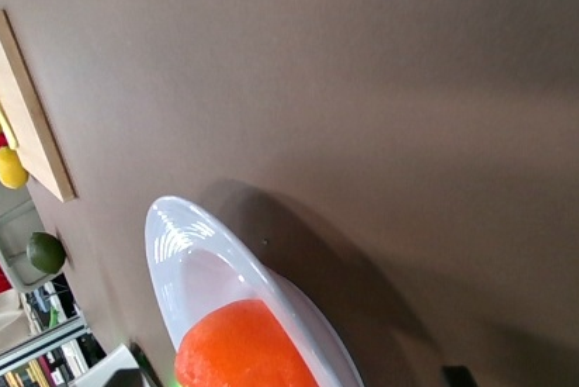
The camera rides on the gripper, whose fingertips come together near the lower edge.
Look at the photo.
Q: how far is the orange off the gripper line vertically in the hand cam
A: 1.3 in down.
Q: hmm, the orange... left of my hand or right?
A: Left.
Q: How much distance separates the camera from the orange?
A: 9.2 in.
